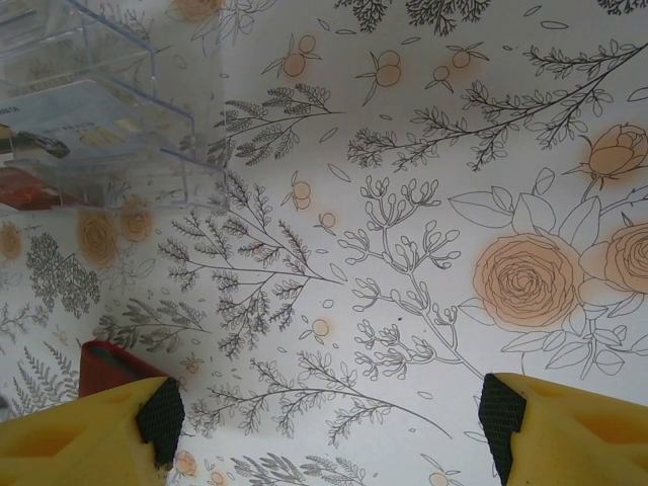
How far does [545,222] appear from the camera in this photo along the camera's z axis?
0.153 m

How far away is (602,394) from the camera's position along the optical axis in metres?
0.151

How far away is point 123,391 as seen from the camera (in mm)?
81

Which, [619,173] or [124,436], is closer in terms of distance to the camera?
[124,436]

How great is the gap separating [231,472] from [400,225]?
18.5 centimetres

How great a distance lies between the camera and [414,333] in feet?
0.592

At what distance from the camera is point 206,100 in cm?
21.4

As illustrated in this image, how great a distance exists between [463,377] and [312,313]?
7.7cm

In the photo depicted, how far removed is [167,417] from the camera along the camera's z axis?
8.6 cm

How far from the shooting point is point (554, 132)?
14.8cm

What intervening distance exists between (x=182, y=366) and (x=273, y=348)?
2.81 inches

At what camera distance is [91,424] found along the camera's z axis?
6.8 centimetres

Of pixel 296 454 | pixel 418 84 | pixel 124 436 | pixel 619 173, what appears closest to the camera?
pixel 124 436

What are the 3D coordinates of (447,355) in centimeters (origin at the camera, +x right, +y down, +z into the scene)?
(5.3, 5.0, 17.5)

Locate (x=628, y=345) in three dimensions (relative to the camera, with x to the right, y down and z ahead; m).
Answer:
(0.113, 0.039, 0.146)

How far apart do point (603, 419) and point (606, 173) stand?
0.106 meters

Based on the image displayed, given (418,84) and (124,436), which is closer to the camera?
(124,436)
